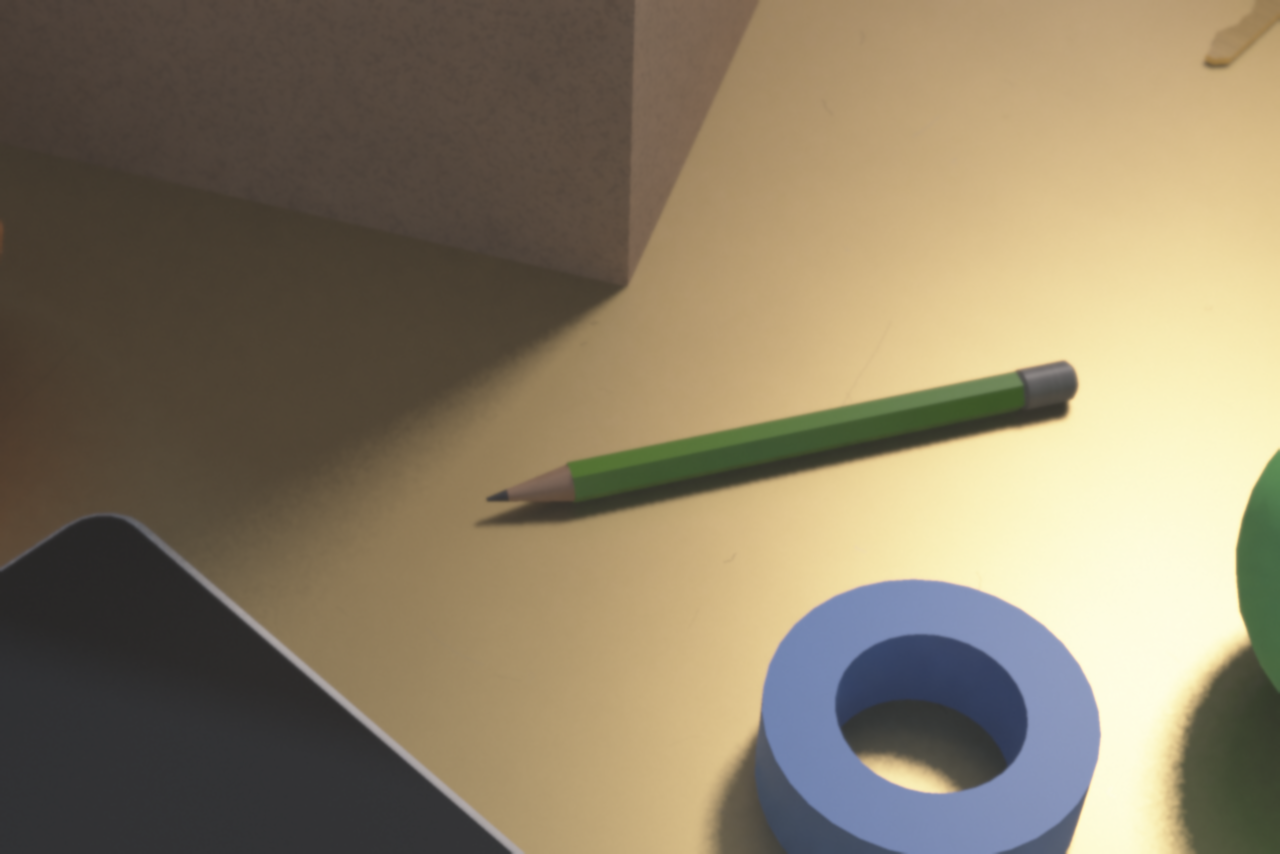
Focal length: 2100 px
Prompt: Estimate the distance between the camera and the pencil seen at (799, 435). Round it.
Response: 41cm

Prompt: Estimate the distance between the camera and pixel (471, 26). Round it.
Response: 41cm

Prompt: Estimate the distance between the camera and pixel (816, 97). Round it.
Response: 49cm

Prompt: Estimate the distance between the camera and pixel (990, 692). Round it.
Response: 36cm

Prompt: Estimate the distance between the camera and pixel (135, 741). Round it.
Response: 35cm

